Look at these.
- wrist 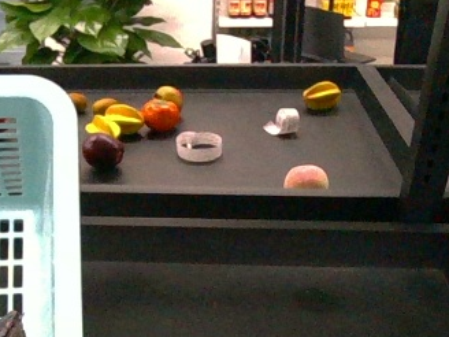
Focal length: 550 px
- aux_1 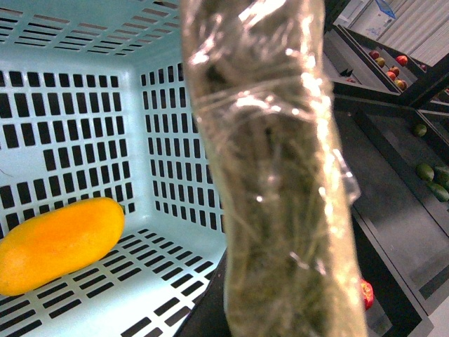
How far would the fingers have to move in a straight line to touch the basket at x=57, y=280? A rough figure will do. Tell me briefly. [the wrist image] My estimate: 0.26 m.
